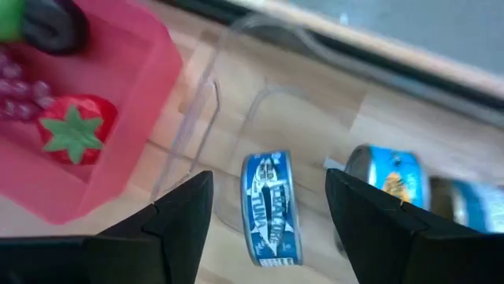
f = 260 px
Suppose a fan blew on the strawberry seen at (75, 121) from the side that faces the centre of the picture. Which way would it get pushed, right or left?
Left.

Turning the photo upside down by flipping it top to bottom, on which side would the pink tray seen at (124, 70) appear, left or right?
Left.

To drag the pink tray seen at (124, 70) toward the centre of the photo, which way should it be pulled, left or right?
Right.

